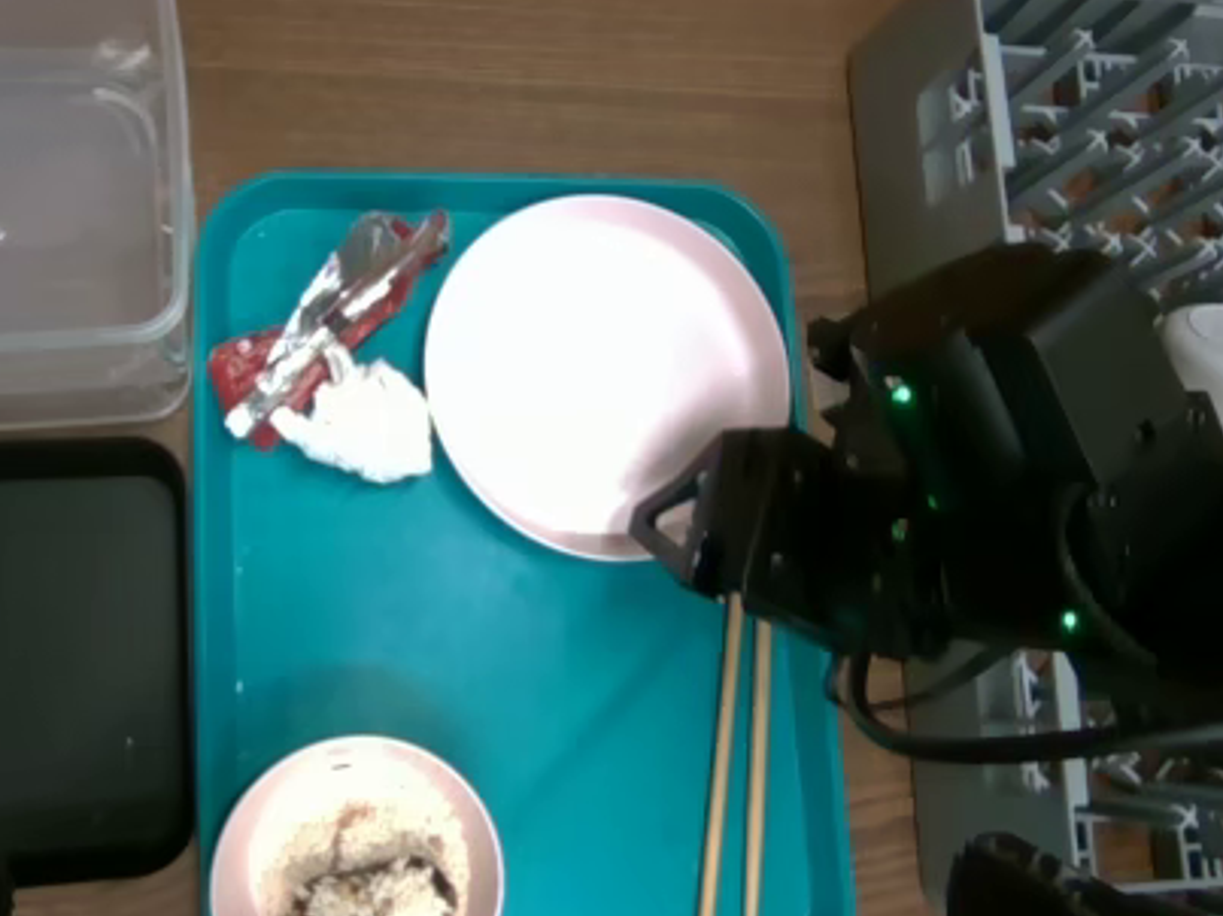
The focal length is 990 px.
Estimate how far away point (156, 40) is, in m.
0.464
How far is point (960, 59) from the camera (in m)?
0.473
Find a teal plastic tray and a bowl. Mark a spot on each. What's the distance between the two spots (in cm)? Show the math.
Teal plastic tray: pixel (396, 623), depth ≈ 47.1 cm
Bowl: pixel (347, 771), depth ≈ 43.2 cm
Difference across the image ≈ 6.4 cm
Depth difference = 47.1 - 43.2 = 3.9 cm
Distance = √(difference across the image² + depth difference²) = √(6.4² + 3.9²) = 7.5 cm
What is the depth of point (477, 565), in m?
0.481
